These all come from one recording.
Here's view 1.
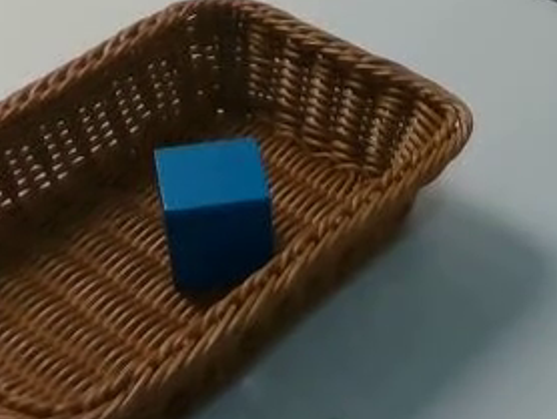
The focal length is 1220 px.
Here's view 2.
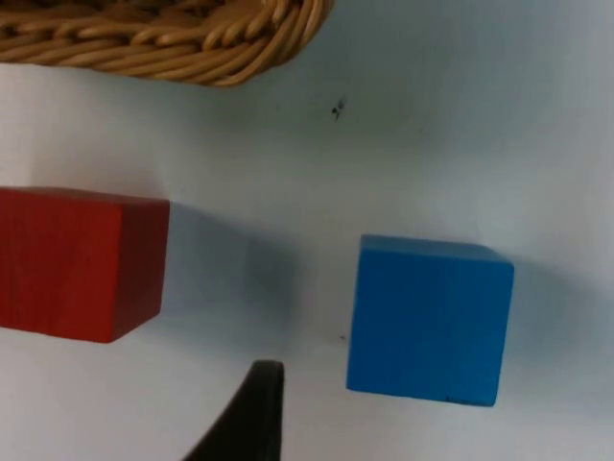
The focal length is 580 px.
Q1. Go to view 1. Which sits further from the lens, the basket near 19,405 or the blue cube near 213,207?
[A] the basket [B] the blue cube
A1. B

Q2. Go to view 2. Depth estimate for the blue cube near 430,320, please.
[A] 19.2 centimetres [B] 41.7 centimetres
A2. A

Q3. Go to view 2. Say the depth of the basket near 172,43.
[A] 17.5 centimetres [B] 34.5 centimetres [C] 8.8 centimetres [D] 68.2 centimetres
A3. A

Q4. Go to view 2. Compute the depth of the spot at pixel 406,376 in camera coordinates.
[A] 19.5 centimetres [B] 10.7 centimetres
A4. A

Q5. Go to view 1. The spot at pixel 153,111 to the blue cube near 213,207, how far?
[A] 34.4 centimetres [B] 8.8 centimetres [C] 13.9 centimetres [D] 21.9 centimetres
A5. C

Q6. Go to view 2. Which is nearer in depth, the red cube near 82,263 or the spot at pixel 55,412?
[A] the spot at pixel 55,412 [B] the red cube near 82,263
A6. B

